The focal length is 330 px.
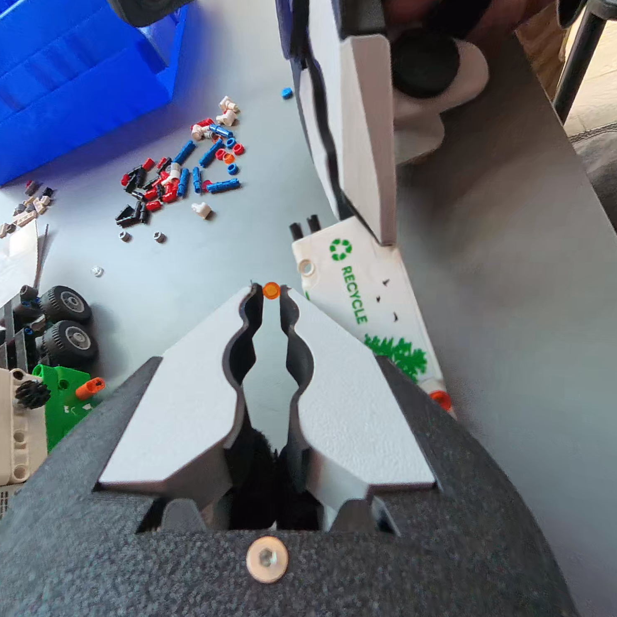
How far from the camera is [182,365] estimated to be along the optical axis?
0.089 meters

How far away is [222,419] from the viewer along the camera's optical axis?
0.242ft

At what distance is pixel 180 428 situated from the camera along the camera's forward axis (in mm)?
71

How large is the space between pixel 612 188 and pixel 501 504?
1.106 ft

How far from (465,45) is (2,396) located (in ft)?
0.768

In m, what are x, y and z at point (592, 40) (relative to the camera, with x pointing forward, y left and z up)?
(0.520, -0.375, 0.359)

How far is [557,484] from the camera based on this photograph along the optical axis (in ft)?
0.391

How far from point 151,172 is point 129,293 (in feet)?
0.371

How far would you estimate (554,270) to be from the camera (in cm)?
14.8

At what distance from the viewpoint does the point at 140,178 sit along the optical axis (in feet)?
0.874

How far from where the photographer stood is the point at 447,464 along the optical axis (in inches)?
2.73

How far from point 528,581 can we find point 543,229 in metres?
0.142

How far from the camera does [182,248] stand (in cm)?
22.4

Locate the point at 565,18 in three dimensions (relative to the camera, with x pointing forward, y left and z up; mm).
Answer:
(205, -135, 154)

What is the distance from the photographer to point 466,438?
75mm

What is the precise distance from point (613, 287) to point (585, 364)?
0.104 feet

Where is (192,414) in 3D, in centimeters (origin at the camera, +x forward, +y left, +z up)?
(7.4, 2.8, -2.5)

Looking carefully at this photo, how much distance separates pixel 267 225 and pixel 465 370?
0.133 m
